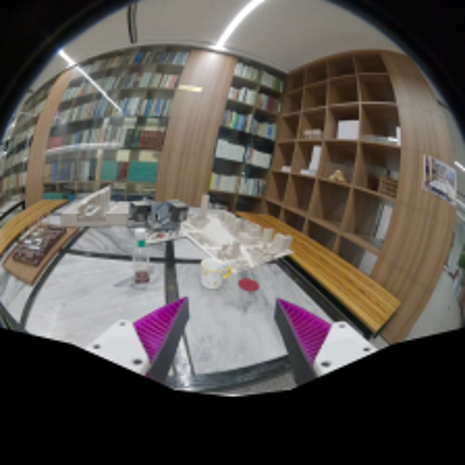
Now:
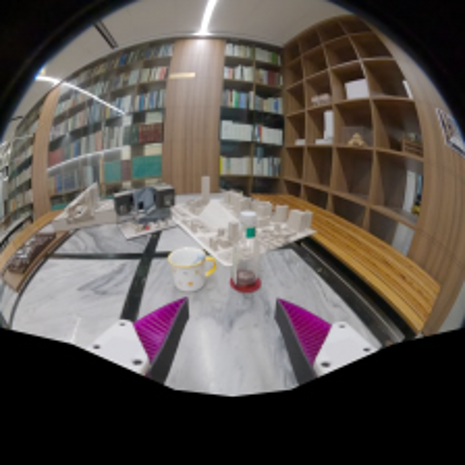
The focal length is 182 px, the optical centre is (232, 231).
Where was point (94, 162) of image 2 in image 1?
[92, 158]
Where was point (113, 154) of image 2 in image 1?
[110, 153]
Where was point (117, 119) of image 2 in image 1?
[121, 119]
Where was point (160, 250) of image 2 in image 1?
[178, 256]
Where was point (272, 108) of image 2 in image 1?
[266, 134]
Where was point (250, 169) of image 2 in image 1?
[236, 187]
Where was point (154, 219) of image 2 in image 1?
[167, 229]
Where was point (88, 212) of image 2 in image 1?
[99, 213]
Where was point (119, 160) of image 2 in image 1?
[117, 161]
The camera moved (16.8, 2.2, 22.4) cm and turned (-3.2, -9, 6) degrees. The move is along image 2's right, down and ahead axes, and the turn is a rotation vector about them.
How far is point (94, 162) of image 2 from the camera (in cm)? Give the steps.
Match in image 1: (92, 158)
Lens distortion: too large to triangulate
Depth by eye ≈ 186.6 cm
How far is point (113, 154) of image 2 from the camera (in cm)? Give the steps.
Match in image 1: (110, 153)
Lens distortion: too large to triangulate
Depth by eye ≈ 192.2 cm
